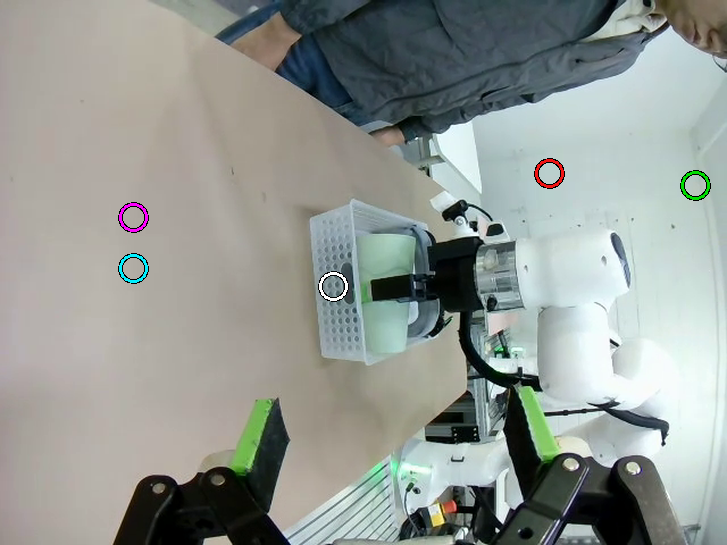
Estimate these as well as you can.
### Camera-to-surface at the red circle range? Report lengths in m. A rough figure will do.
About 3.2 m

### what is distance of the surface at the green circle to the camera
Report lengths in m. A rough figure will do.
About 2.5 m

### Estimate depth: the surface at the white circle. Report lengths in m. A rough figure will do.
About 0.5 m

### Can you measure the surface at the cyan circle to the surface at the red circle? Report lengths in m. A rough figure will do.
About 3.5 m

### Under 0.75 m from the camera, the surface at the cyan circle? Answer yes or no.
Yes

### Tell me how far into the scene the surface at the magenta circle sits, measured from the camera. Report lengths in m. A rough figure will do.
About 0.3 m

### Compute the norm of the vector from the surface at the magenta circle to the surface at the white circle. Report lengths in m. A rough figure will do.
About 0.3 m

